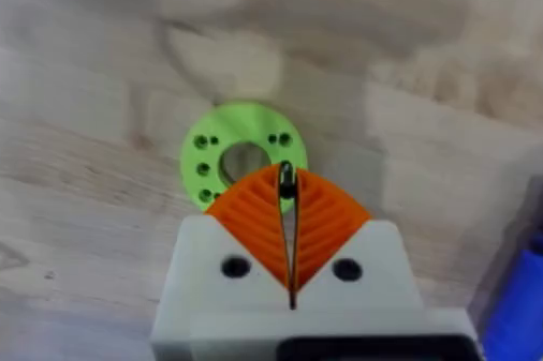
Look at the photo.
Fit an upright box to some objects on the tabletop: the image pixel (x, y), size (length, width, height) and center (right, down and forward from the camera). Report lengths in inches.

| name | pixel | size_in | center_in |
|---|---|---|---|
| green plastic ring | [229, 124] | [3.6, 2.6, 1.0] | [-1.0, -1.0, 11.8] |

